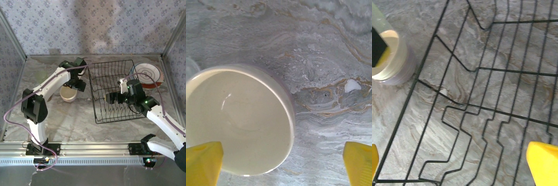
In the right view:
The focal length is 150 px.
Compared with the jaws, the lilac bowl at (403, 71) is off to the left.
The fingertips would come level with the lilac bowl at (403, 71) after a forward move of 24.6 cm.
